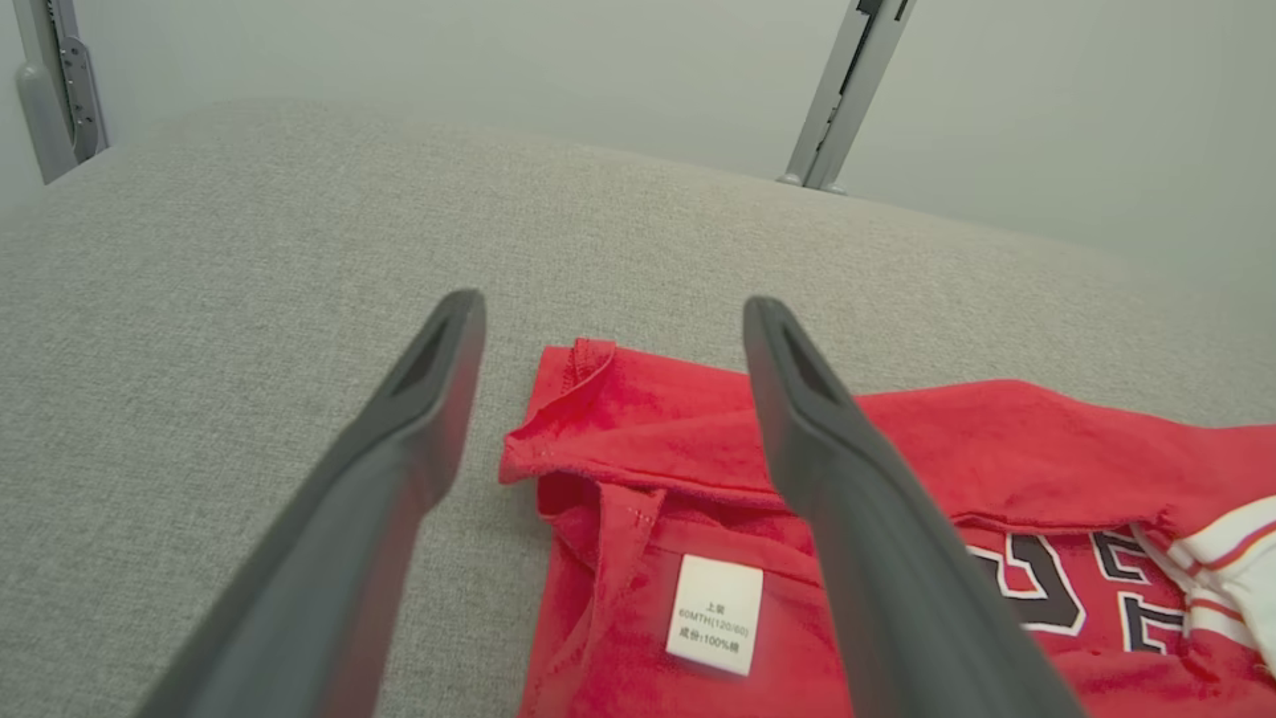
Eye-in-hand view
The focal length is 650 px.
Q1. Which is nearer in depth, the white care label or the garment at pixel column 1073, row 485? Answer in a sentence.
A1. Depth-wise, of the white care label and the garment at pixel column 1073, row 485, the nearer is the white care label.

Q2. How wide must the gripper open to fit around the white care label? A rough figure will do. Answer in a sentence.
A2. The real width of the white care label is roughly 26 mm.

